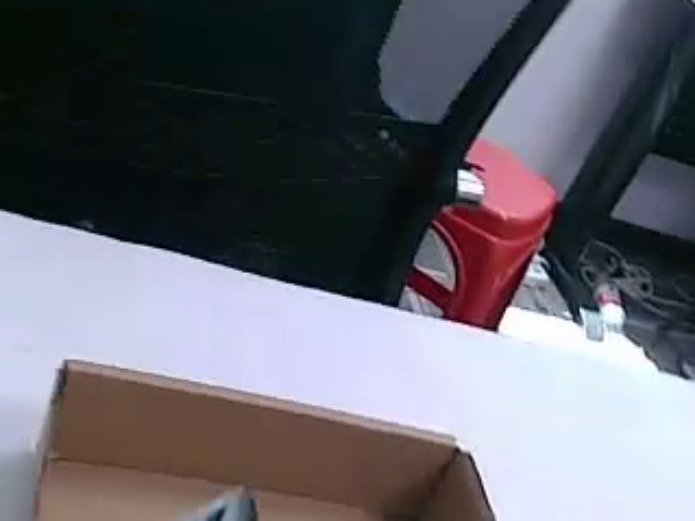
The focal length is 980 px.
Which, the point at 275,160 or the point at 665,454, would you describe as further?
the point at 275,160

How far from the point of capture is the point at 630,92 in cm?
190.6

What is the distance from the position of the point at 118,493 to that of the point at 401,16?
51.2 centimetres

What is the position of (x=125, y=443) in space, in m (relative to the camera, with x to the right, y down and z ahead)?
(-0.080, 0.066, 0.347)

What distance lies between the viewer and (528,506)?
42.3cm

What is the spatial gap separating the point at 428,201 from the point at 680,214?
4.599 feet

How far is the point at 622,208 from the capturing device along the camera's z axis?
6.862 feet

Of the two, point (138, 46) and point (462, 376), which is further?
point (138, 46)

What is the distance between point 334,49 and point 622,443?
40.4 cm

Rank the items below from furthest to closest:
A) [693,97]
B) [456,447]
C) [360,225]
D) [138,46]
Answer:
[693,97] → [360,225] → [138,46] → [456,447]

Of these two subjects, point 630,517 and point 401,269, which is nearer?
point 630,517

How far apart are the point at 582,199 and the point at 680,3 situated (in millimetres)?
392

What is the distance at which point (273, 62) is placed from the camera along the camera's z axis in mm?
770

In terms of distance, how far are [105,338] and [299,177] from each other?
1.427 ft

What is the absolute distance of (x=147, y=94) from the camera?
77.0 cm

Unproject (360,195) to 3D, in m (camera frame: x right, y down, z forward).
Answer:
(0.011, -0.056, 0.856)

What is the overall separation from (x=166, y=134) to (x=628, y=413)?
17.33 inches

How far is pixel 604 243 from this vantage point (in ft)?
6.950

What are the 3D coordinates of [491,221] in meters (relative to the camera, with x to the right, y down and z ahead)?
(0.194, -0.052, 1.342)

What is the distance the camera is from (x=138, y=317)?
437 millimetres

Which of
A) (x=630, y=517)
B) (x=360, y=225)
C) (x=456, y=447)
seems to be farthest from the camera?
(x=360, y=225)

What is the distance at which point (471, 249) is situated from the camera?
133.5 cm

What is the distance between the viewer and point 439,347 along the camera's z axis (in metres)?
0.503
